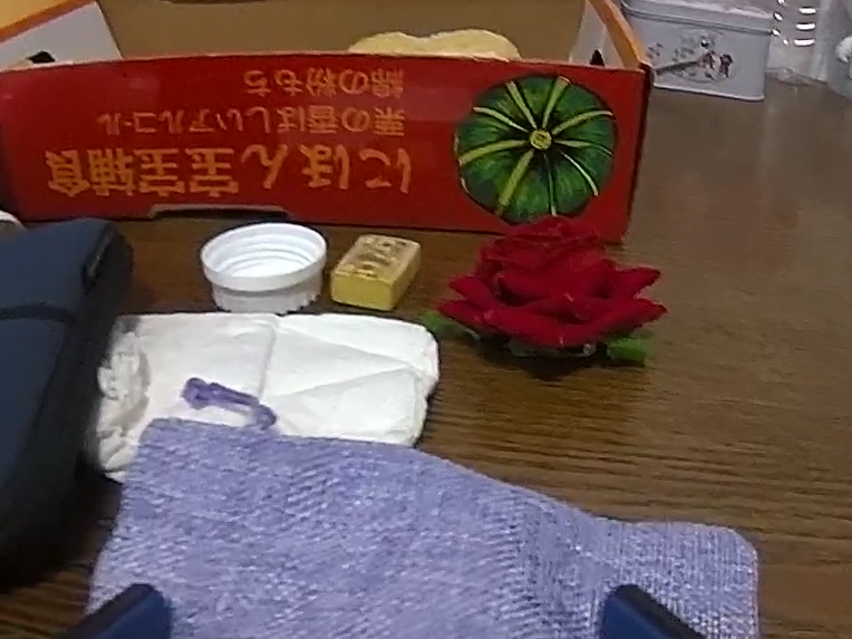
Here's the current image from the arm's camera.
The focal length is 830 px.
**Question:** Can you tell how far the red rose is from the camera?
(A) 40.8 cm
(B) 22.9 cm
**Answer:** B

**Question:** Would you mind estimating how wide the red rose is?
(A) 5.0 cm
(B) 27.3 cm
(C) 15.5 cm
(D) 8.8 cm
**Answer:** A

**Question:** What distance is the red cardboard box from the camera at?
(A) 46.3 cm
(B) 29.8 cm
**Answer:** B

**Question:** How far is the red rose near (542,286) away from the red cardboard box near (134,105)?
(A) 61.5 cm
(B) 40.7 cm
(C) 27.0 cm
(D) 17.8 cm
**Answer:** D

